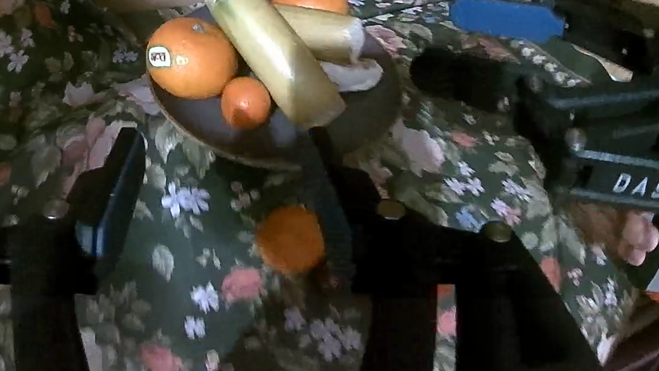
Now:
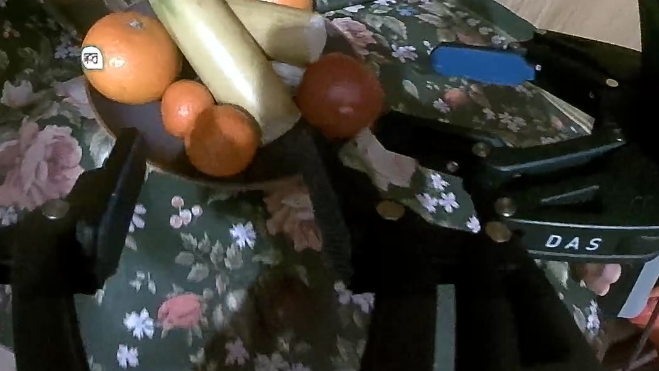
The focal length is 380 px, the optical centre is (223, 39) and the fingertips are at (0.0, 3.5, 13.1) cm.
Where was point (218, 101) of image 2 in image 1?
[273, 94]
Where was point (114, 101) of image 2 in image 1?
[179, 96]
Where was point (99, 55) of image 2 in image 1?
[166, 54]
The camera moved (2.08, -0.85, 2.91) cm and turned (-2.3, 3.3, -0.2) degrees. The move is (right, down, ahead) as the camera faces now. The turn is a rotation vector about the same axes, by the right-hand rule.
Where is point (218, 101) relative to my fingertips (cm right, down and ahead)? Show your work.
In image 1: (273, 94)
Lens distortion: small
With the camera's turn undone = (273, 94) rotated by (2.3, -3.3, 0.2) degrees = (251, 78)
Parallax in x = 251 - 218 = 33 px
Pixels from centre = 251 - 223 = 28 px
Depth = (focal length * move right - pixels from centre * move ahead) / parallax = (380 * 2.08 - 28 * 2.91) / 33 = (790.4 - 81.48) / 33 = 708.92 / 33 = 21.5 cm
Right of the camera = (x - centre x) * depth / focal length = (218 - 223) * 21.5 / 380 = -0.3 cm
Down from the camera = (y - centre y) * depth / focal length = (101 - 39) * 21.5 / 380 = 3.5 cm
From the fingertips = (right, down, depth) - fingertips = (-0.3, 3.5, 21.5) - (0.0, 3.5, 13.1) = (-0.3, 0.0, 8.4) cm
Between the fingers? no
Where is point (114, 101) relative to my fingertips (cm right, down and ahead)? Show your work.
In image 1: (179, 96)
Lens distortion: too large to triangulate
Depth: about 22.3 cm
Right of the camera: about -6.7 cm
Down from the camera: about 3.8 cm
From the fingertips = (right, down, depth) - fingertips = (-6.7, 3.8, 22.3) - (0.0, 3.5, 13.1) = (-6.7, 0.3, 9.2) cm
Between the fingers? no
